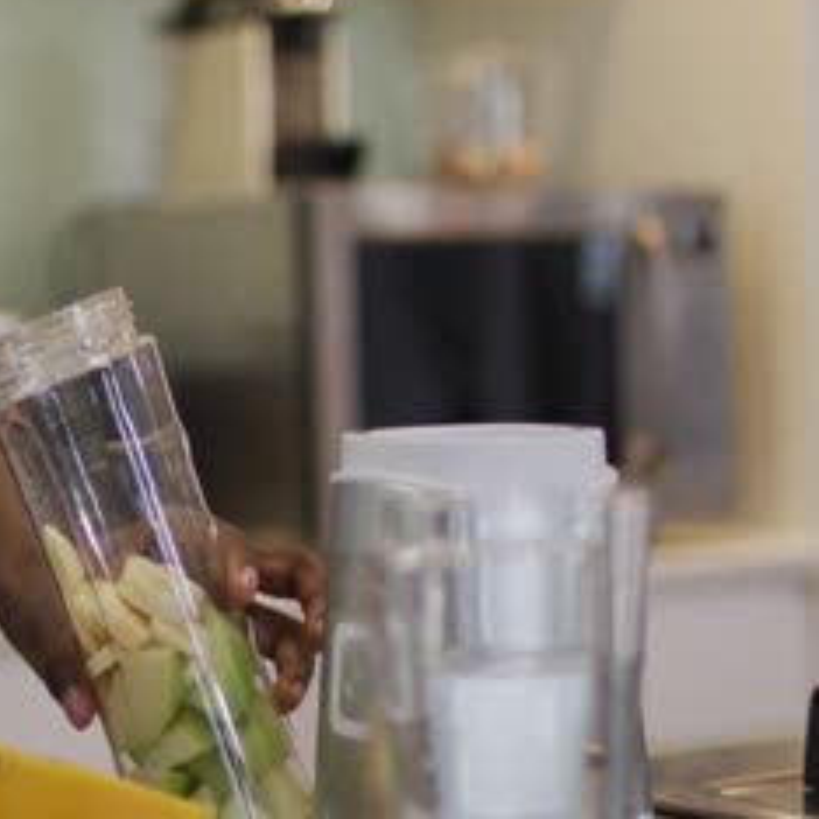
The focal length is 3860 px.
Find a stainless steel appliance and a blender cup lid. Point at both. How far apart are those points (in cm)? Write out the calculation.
Stainless steel appliance: pixel (432, 330), depth ≈ 308.4 cm
Blender cup lid: pixel (481, 456), depth ≈ 133.6 cm
Difference across the image ≈ 18.7 cm
Depth difference = 308.4 − 133.6 = 174.8 cm
Total distance = √(difference across the image² + depth difference²) = √(18.7² + 174.8²) = 175.8 cm
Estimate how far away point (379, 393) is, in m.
3.043
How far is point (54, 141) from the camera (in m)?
3.401
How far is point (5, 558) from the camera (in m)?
1.668
